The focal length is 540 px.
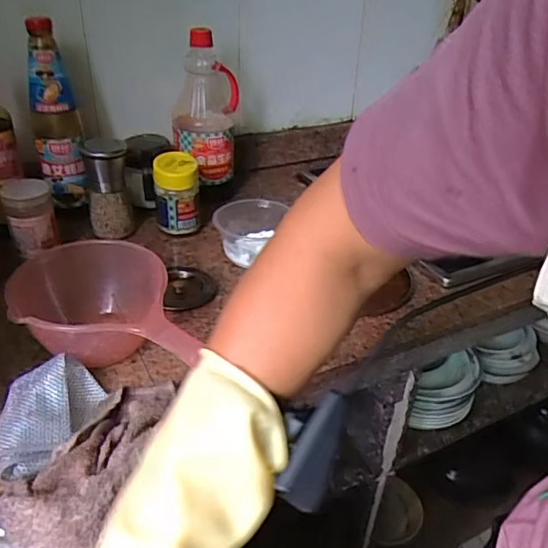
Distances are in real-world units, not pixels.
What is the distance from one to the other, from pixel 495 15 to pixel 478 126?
0.131ft

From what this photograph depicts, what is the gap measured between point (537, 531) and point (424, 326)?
0.300 m

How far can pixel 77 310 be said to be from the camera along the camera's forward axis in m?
0.630

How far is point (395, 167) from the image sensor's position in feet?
0.830

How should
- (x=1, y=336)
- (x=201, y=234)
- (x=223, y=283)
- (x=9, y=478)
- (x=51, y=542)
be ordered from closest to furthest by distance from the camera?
1. (x=51, y=542)
2. (x=9, y=478)
3. (x=1, y=336)
4. (x=223, y=283)
5. (x=201, y=234)

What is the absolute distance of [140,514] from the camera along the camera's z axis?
1.008ft

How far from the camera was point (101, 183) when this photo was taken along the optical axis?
0.736 m

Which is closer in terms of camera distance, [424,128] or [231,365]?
[424,128]

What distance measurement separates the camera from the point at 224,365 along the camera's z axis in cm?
31.7

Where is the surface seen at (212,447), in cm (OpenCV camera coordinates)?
(-3.4, 9.6, 29.9)

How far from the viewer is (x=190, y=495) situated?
0.296 meters

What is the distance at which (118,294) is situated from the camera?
0.648 m

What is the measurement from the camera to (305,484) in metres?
0.318

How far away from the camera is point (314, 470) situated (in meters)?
0.322

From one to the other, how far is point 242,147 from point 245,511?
0.800 m

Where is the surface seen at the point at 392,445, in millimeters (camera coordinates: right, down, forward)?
(191, 276, 866)

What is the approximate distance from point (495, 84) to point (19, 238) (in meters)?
0.646

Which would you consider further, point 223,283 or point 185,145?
point 185,145

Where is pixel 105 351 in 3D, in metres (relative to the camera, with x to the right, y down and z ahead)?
(-0.167, 0.077, 0.535)

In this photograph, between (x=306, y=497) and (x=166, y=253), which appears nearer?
(x=306, y=497)

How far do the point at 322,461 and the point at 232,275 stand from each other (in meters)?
0.430

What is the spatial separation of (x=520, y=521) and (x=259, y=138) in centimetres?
78.6

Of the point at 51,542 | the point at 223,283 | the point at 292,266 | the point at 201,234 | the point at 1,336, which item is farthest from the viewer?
the point at 201,234
